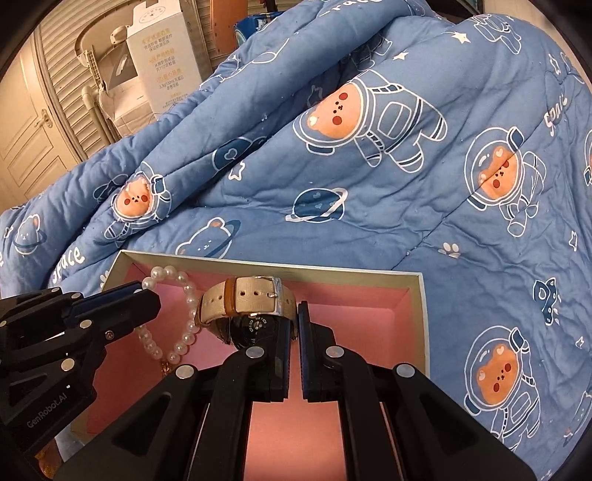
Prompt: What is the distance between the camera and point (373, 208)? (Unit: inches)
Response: About 7.0 inches.

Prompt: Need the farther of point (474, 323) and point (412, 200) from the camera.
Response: Point (412, 200).

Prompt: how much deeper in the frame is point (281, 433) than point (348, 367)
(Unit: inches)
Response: About 1.3 inches.

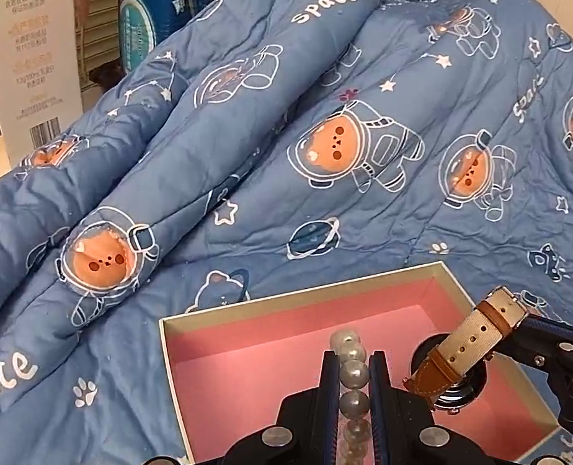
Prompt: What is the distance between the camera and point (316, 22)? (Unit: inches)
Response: About 12.0 inches.

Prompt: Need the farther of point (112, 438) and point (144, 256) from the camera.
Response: Point (144, 256).

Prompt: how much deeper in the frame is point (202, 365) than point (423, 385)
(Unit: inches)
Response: About 3.3 inches.

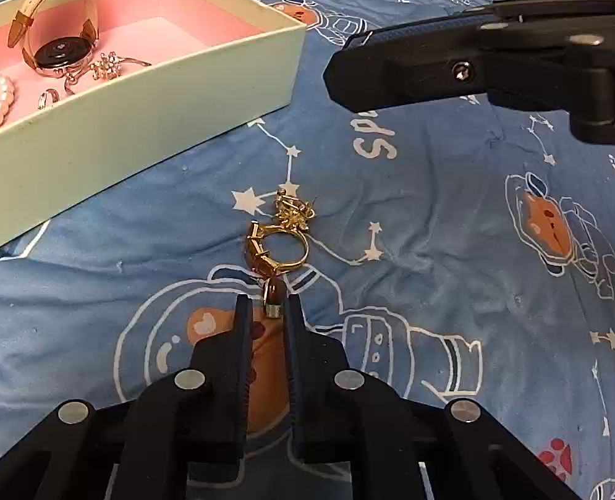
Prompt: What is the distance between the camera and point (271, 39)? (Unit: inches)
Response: About 5.8 inches.

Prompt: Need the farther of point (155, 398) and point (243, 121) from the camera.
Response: Point (243, 121).

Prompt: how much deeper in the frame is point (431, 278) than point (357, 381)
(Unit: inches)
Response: About 2.8 inches.

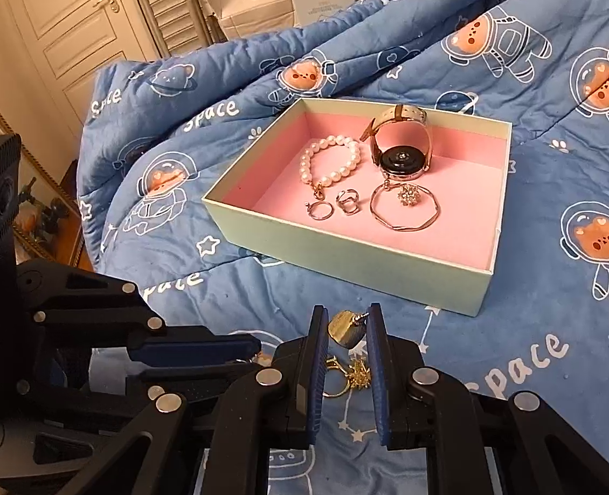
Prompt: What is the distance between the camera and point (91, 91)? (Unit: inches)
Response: About 66.5 inches.

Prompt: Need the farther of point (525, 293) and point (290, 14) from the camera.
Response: Point (290, 14).

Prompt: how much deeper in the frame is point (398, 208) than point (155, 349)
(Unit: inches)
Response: About 4.6 inches.

